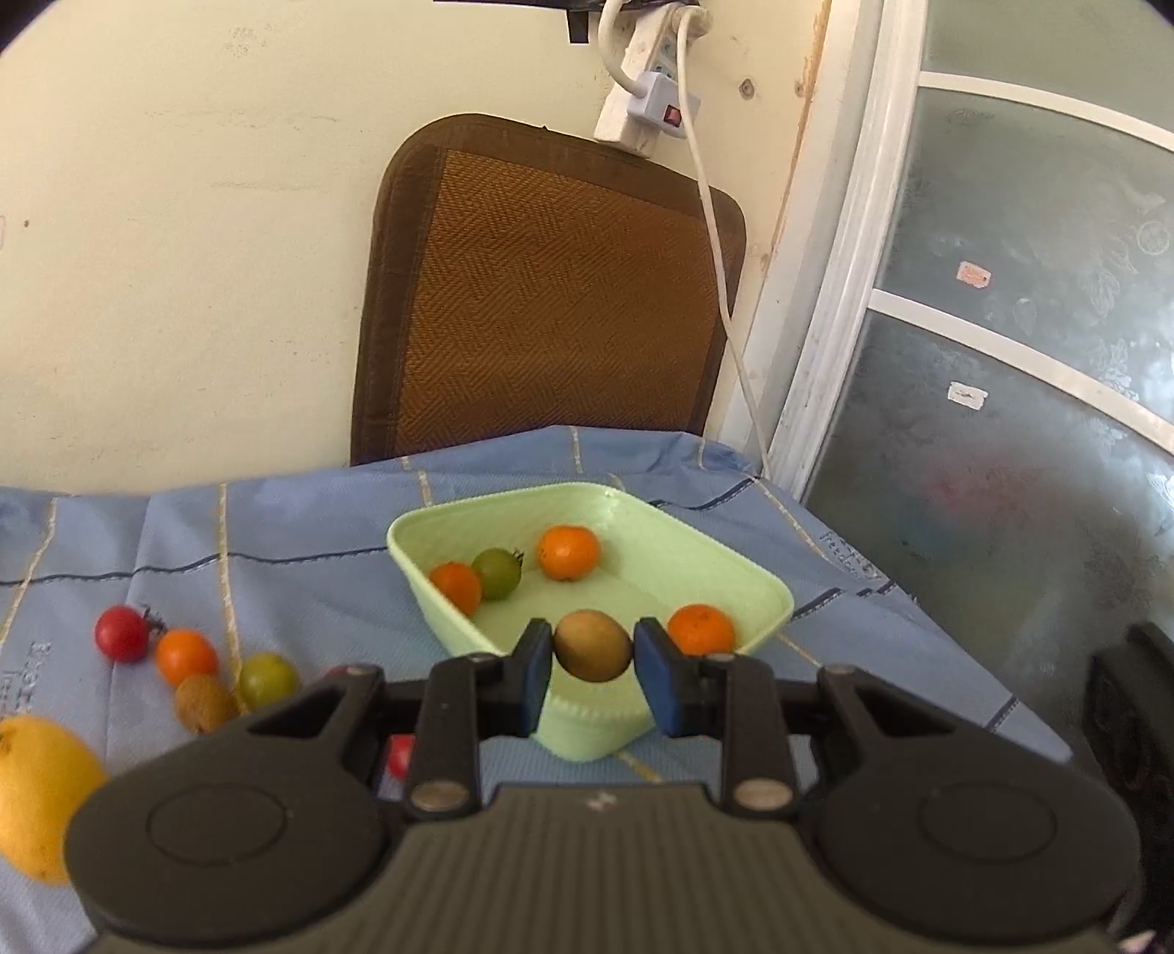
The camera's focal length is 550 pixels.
Query: Would the orange fruit at (569, 551) need a longer hook than the small tan fruit at (593, 647) to pull it in to the camera?
Result: Yes.
Query: A time-of-flight sensor at the camera times light round trips. Which gives the shorter round trip: the small tan fruit at (593, 647) or the green fruit at (499, 568)?
Result: The small tan fruit.
